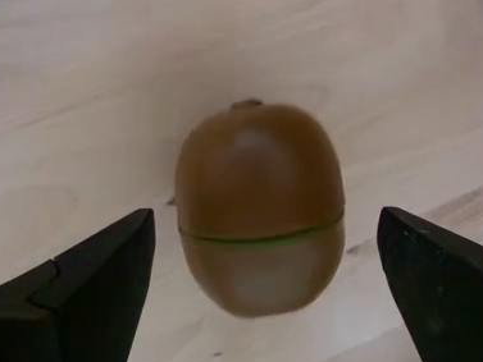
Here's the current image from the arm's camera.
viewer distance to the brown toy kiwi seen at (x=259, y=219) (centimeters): 10.9
